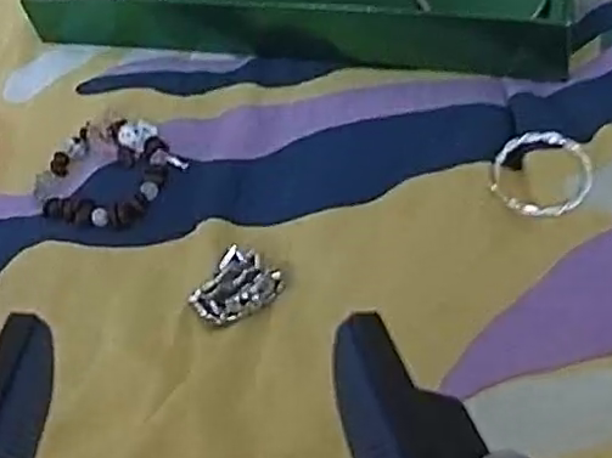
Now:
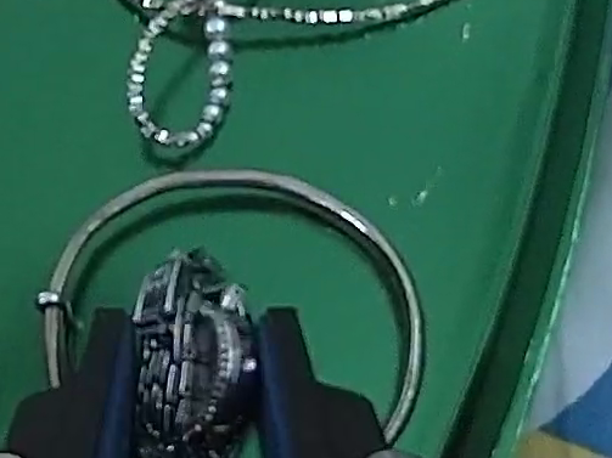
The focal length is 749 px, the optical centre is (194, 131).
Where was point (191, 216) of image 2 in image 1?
out of view
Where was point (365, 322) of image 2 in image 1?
out of view
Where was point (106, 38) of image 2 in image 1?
out of view
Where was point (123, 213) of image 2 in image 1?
out of view
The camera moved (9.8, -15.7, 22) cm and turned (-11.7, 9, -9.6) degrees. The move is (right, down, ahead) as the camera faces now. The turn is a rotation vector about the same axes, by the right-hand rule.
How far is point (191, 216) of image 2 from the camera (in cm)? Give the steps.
Same point in image 1: out of view, so can't triangulate
Depth by eye ≈ 14.7 cm
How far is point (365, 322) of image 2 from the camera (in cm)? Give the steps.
Same point in image 1: out of view, so can't triangulate
Depth by eye ≈ 13.1 cm
